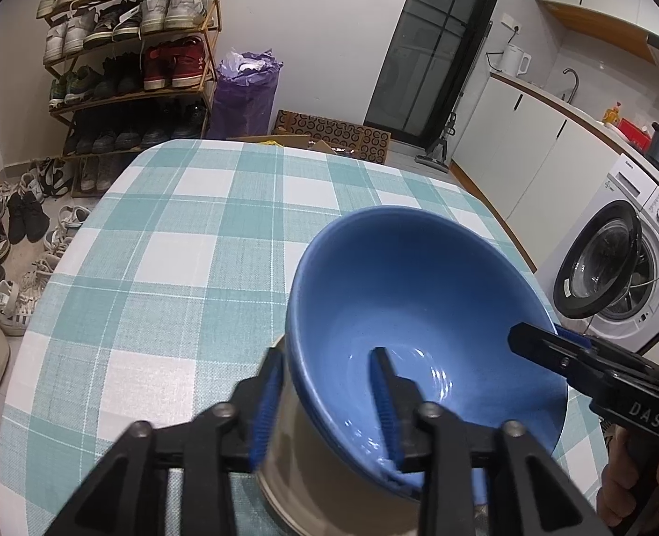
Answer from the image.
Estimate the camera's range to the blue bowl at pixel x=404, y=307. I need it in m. 0.192 meters
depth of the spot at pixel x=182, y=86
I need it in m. 0.689 meters
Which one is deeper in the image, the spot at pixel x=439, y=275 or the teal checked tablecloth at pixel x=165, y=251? the teal checked tablecloth at pixel x=165, y=251
